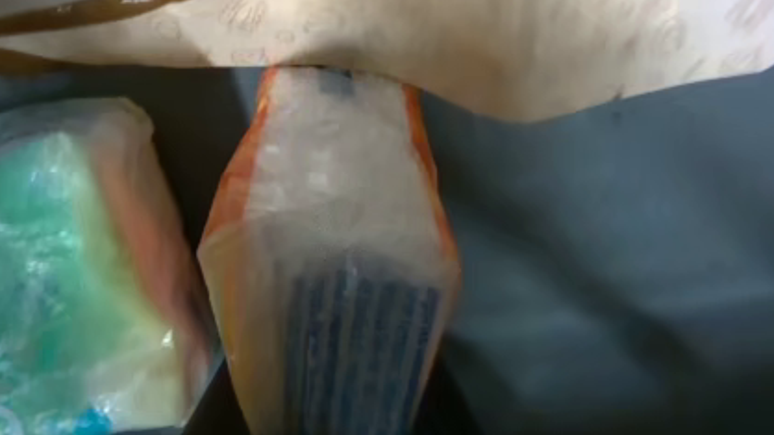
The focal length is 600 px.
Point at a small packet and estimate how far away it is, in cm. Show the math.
Pixel: (328, 252)
Opposite edges: (213, 304), (453, 241)
Span in the image = √((453 - 213)² + (304 - 241)²) = 248 px
Physical span ≈ 2.8 cm
Distance from the camera = focal length × physical span / span in the image = 600 × 2.8 / 248 = 6.8 cm
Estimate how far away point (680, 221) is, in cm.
10.7
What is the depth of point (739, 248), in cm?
10.8
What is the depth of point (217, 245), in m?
0.07
